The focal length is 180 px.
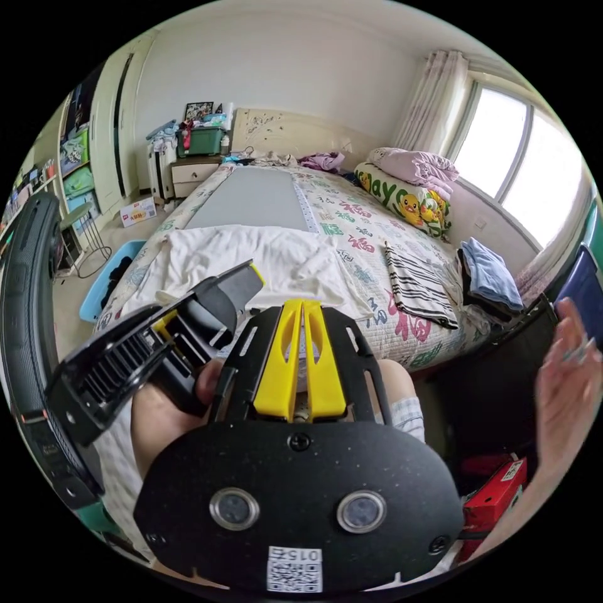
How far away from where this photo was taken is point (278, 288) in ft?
1.305

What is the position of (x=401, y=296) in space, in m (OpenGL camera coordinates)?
(0.309, 0.034, -0.515)

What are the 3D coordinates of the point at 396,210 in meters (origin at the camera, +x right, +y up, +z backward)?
(0.709, 0.744, -1.131)

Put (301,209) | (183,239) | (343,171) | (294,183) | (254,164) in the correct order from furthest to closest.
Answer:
(343,171), (254,164), (294,183), (301,209), (183,239)

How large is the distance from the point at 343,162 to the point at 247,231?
2.068 meters

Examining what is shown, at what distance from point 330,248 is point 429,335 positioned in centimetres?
43.3

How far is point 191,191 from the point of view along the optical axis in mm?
1365

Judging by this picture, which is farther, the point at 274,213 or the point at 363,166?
the point at 363,166

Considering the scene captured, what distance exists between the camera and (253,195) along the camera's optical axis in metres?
0.758

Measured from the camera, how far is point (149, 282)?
0.319m

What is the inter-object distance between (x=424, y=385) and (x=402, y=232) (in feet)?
3.034

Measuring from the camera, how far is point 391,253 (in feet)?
2.126

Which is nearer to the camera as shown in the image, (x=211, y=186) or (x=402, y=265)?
(x=402, y=265)

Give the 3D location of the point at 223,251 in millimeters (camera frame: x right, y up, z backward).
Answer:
(-197, 137, -398)

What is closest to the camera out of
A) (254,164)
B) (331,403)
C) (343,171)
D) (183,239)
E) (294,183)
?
(331,403)

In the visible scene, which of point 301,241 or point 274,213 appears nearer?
point 301,241

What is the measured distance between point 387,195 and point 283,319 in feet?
5.005

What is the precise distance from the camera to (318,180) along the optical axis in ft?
4.164

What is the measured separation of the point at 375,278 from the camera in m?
0.550

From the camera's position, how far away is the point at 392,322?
1.489ft

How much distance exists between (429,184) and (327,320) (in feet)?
4.838

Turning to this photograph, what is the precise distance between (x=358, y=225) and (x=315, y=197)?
0.357m

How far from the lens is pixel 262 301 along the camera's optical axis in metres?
0.362
